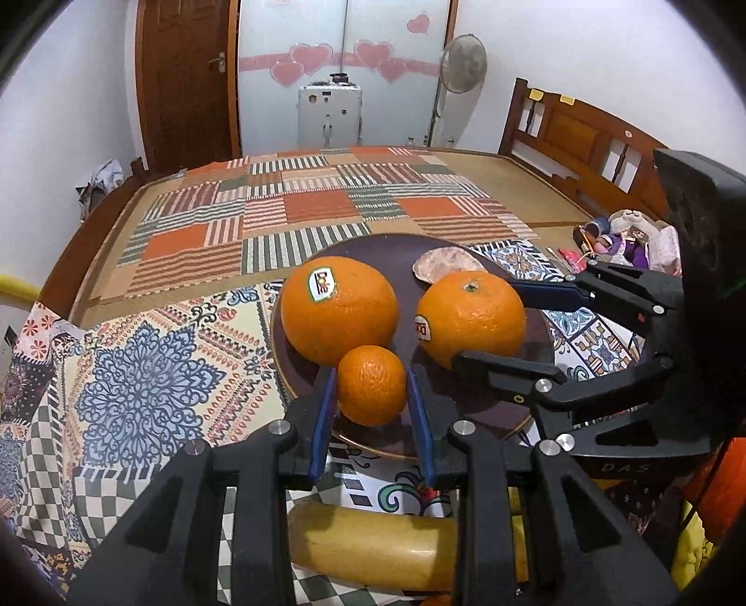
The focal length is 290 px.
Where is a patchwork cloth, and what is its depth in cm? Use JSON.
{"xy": [192, 367], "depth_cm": 17.0}
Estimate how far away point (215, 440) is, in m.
0.138
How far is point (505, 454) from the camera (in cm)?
6.8
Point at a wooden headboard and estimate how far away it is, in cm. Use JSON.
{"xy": [576, 133], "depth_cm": 93.4}
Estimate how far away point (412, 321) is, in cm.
20.5
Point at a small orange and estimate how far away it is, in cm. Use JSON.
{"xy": [371, 379], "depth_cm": 11.6}
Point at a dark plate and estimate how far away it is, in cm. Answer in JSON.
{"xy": [392, 253], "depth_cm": 24.6}
